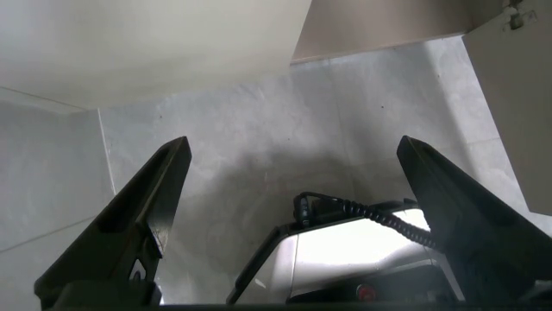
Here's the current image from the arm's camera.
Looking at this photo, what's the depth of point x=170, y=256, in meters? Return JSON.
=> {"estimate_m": 0.675}
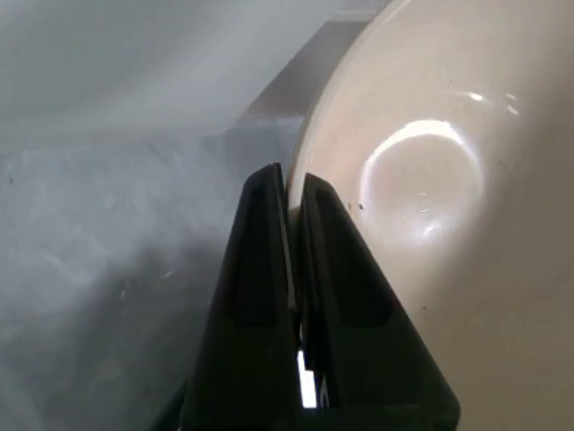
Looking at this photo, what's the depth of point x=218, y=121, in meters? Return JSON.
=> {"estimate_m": 0.574}
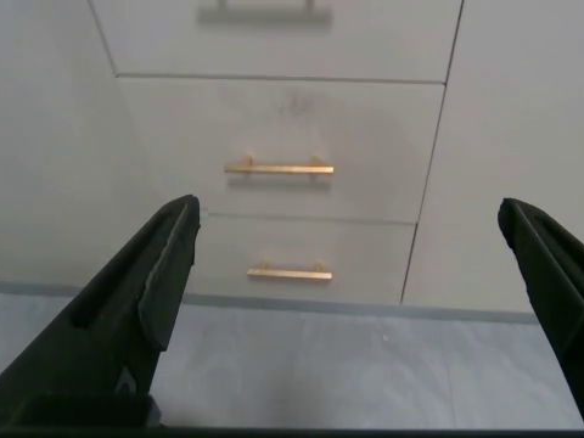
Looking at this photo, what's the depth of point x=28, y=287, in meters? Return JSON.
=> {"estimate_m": 0.963}
